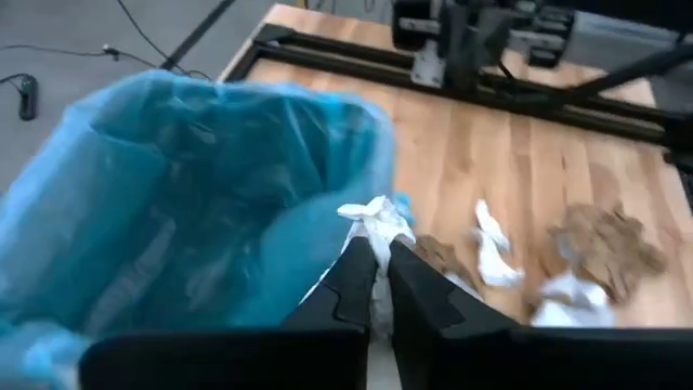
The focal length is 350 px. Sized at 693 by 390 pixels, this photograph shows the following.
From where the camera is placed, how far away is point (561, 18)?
13.64 inches

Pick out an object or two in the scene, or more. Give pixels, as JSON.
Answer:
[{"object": "white scrap", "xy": [377, 221]}]

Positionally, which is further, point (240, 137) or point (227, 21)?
point (227, 21)

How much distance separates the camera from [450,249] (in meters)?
0.42

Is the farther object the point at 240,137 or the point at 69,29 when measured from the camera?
the point at 69,29

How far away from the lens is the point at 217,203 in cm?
32.7

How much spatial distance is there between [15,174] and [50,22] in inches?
46.01

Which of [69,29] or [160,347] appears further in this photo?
[69,29]

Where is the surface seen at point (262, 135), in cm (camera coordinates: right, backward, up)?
(-7.1, -28.6, 5.1)

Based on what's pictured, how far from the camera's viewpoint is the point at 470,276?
405 millimetres

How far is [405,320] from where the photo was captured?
79 mm

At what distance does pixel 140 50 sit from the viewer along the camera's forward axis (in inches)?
75.52

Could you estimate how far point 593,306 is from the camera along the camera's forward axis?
350mm

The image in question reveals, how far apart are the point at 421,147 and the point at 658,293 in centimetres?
35.7

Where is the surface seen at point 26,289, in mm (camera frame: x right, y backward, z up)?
(-167, -180, -47)

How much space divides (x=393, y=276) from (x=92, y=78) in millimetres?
2239

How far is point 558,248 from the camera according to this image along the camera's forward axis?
45.7 centimetres

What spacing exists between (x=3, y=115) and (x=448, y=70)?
2031 millimetres
